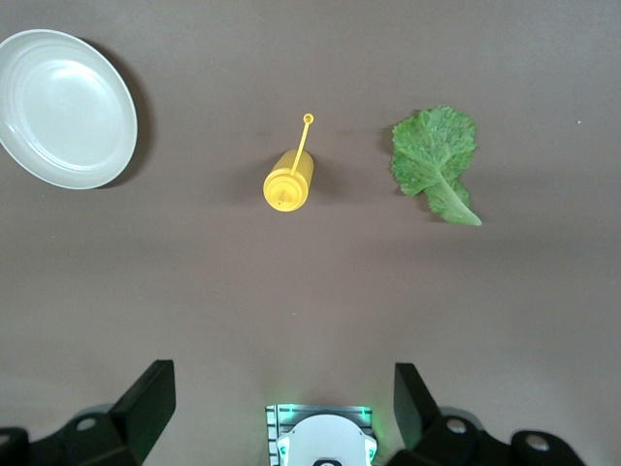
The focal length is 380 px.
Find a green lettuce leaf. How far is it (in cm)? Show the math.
Position in the image: (434, 143)
Endpoints: (431, 109), (437, 213)
Span in pixels = sqrt((437 - 431)^2 + (213 - 109)^2) = 104 px
True span: about 13.8 cm
Depth = focal length * true span / span in pixels = 380 * 13.8 / 104 = 50.4 cm
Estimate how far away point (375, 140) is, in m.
0.508
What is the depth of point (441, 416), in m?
0.114
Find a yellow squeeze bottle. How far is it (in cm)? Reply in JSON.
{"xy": [287, 182], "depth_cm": 38.1}
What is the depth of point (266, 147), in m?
0.517
